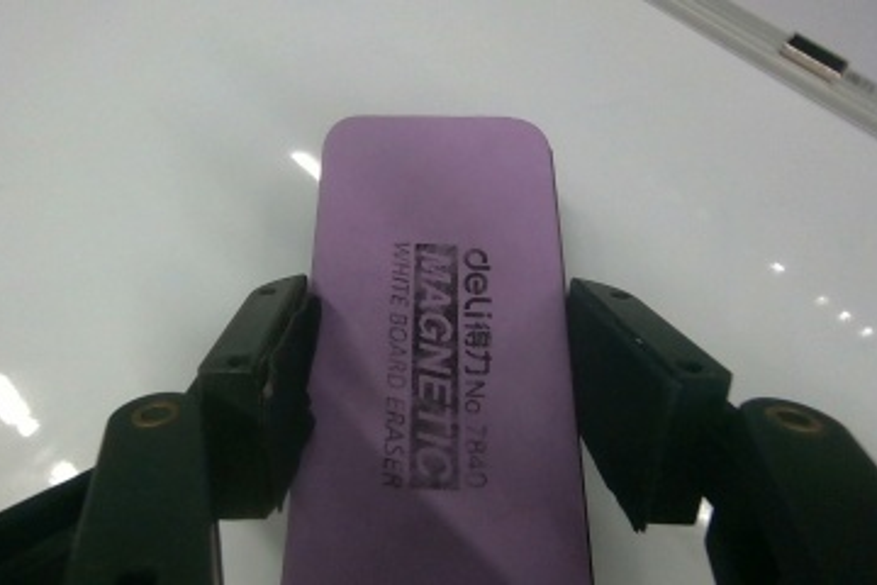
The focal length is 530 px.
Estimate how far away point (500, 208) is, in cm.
9.4
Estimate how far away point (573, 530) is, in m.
0.077
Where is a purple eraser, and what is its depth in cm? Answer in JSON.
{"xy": [437, 488], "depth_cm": 7.9}
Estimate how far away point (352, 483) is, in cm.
7.9
